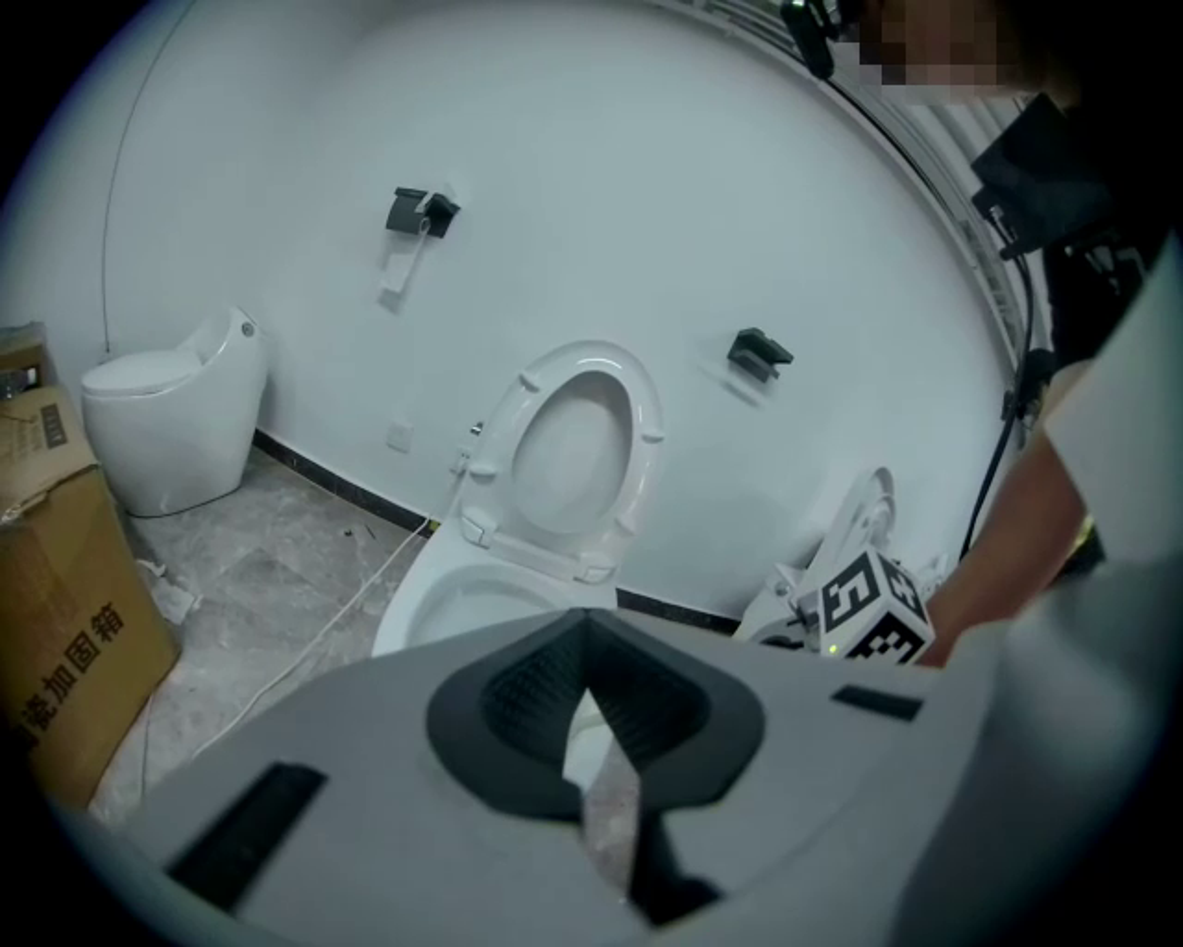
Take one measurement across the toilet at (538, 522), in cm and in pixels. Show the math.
Physical size ≈ 34.7 cm
Edges: (463, 483), (618, 565)
Size in the image = √((618 - 463)² + (565 - 483)²) = 175 px
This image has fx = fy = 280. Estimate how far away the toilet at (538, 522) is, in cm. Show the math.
Depth = focal length · physical size / size in the image = 280 · 34.7 / 175 = 55.5 cm
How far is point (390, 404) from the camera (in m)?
0.81
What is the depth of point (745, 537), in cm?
101.9
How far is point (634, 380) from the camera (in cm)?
52.5
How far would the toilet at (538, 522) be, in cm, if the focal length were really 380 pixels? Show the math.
Depth = focal length · physical size / size in the image = 380 · 34.7 / 175 = 75.3 cm
